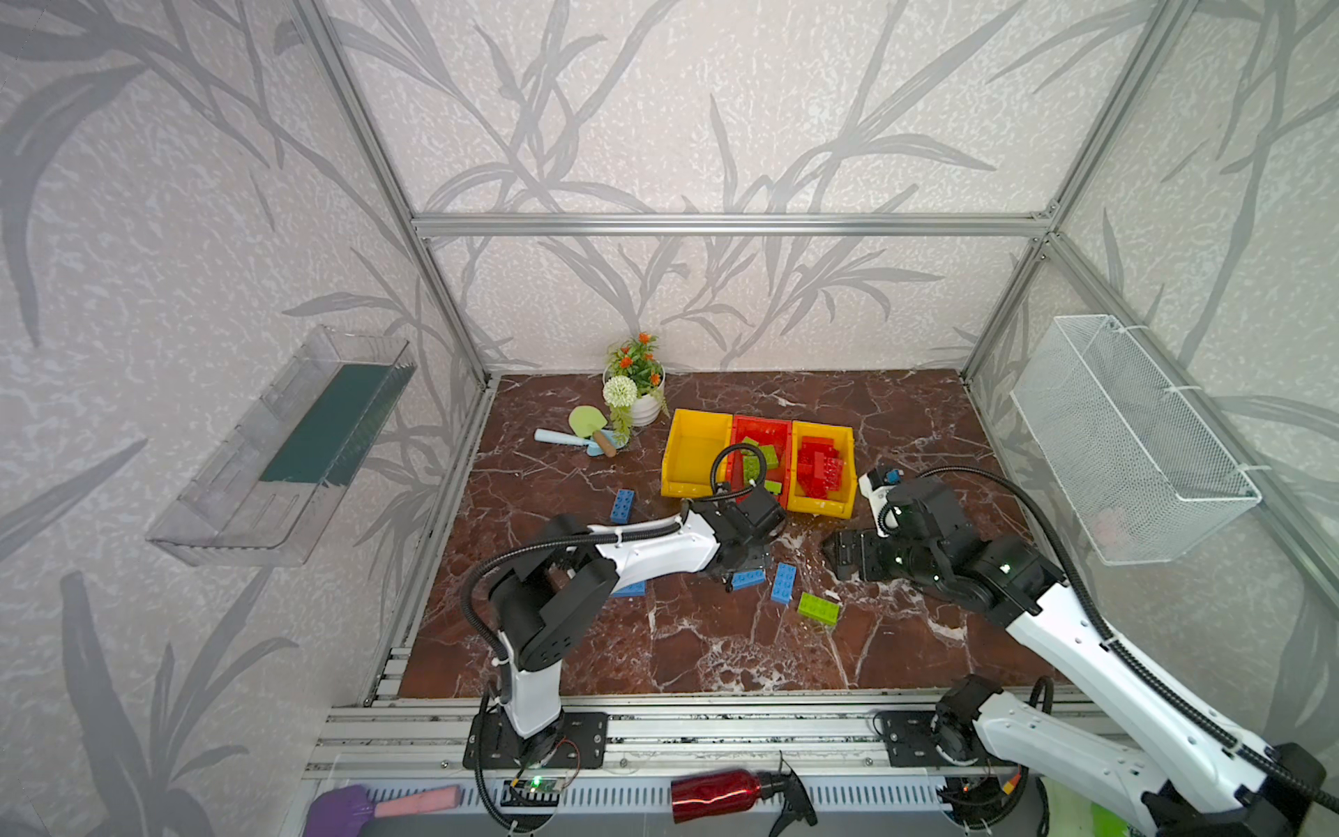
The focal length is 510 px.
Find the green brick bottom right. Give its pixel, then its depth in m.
(812, 605), 0.866 m
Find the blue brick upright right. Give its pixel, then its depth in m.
(781, 592), 0.881 m
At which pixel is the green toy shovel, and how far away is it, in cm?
(586, 422), 113.5 cm
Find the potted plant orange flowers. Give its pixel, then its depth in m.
(634, 385), 1.010 m
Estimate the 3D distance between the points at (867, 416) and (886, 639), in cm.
48.5
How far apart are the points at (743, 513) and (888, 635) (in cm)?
36.5
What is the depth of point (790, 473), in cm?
96.3
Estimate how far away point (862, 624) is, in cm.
86.1
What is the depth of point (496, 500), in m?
1.02
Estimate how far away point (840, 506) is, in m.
0.95
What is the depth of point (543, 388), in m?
1.21
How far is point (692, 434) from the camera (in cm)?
109.4
